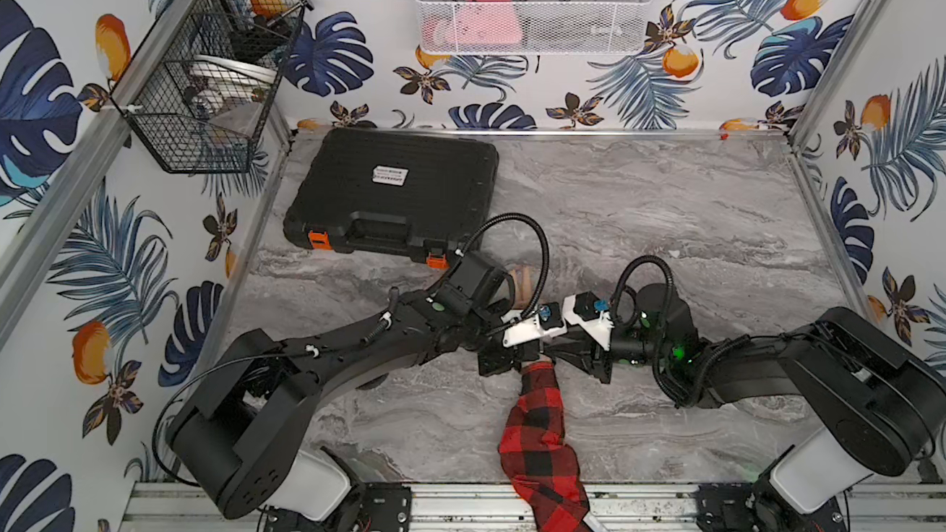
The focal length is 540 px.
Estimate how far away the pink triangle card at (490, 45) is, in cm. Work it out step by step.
Physical size: about 10.0 cm
Endpoints: (460, 45), (519, 45)
Apparent size = 519 - 460 = 59 px
Depth = focal length * physical size / apparent size = 540 * 10.0 / 59 = 91.5 cm
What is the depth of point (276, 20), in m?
0.947
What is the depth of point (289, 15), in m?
0.947
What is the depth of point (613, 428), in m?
0.844
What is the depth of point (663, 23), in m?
1.053
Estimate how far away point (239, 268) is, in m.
1.071
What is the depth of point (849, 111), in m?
1.097
